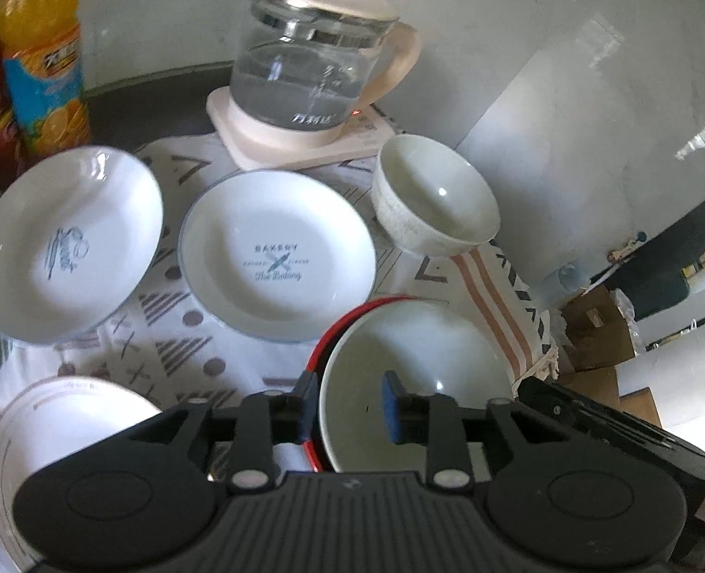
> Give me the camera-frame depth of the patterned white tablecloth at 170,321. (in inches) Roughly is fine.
Around 10 in.
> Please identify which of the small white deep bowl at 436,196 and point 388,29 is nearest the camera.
Looks like point 388,29.
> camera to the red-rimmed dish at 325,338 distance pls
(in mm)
Close to 219 mm.
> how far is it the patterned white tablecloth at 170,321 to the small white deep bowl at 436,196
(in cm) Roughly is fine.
About 33 cm, straight-line.
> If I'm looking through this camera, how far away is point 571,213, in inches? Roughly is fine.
It's roughly 32 in from the lens.
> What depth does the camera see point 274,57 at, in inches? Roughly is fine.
10 in or so.
